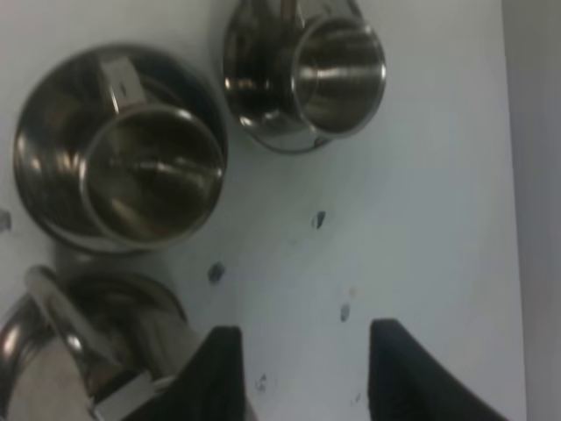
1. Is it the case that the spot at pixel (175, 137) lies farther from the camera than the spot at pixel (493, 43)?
no
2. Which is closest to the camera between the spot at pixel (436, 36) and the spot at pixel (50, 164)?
spot at pixel (50, 164)
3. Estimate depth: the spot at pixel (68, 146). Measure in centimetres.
22.3
